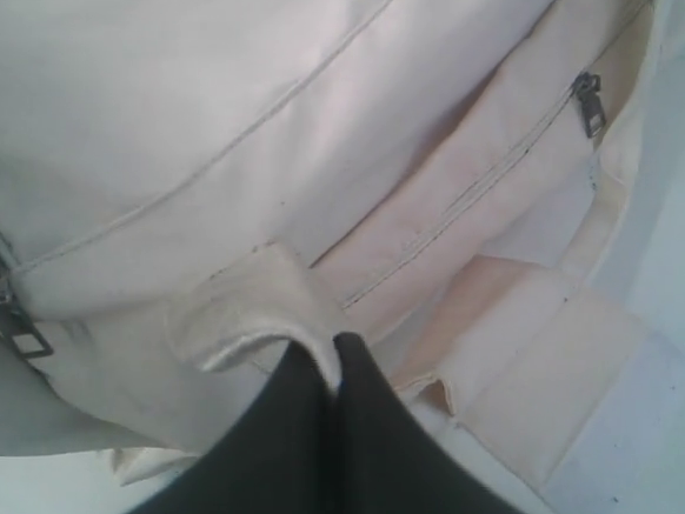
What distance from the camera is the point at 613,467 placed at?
31.4 centimetres

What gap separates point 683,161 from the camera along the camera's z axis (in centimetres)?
34.1

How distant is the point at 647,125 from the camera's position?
1.140 feet

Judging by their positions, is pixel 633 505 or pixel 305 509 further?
pixel 633 505

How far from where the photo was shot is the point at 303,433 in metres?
0.08

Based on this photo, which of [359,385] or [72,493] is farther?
[72,493]

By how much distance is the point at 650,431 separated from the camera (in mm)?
316

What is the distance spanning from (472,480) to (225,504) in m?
0.03

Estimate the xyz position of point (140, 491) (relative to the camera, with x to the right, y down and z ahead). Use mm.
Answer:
(-118, 136, 348)

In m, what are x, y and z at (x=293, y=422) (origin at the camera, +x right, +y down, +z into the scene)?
(-0.007, 0.023, 0.083)

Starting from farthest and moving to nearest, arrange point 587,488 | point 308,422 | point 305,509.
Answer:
1. point 587,488
2. point 308,422
3. point 305,509

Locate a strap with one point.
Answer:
[248,306]

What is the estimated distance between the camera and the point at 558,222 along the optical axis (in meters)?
0.34

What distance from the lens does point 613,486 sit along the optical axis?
12.32 inches

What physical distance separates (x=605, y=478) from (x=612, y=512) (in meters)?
0.02

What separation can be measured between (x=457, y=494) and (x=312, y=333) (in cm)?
5.1

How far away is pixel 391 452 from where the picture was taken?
3.05 inches
